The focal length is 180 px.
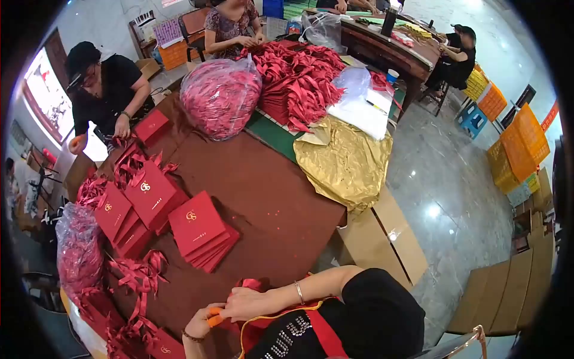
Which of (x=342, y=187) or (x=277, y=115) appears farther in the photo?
(x=277, y=115)

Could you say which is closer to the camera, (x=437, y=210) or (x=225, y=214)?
(x=225, y=214)

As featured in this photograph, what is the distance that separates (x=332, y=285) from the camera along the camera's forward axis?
326 mm

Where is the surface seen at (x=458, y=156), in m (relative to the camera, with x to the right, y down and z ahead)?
(1.945, -0.284, 1.383)

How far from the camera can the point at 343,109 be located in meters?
0.695

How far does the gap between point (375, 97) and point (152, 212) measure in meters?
1.018

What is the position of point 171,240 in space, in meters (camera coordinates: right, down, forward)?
(-0.364, 0.184, 0.472)

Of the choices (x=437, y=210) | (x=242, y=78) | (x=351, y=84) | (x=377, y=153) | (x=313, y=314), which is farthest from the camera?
(x=437, y=210)

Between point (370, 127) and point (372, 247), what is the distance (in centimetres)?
52.2

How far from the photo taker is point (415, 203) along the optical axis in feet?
3.801

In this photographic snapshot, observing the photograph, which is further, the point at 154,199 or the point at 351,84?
the point at 351,84

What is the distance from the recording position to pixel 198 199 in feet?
1.540

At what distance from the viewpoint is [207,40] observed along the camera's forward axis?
0.901m

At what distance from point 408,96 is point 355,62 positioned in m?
0.430

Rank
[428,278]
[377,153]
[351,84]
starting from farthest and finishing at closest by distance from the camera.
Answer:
[428,278] → [351,84] → [377,153]

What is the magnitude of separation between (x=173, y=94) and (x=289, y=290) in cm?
104.8

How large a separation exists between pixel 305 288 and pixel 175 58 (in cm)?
301.1

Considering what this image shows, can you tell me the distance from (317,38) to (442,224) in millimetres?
1684

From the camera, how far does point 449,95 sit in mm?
1973

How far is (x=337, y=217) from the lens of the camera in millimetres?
518

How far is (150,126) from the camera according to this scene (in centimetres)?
59.2

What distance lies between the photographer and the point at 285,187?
537mm

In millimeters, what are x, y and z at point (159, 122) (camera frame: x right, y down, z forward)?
(-536, -251, 603)
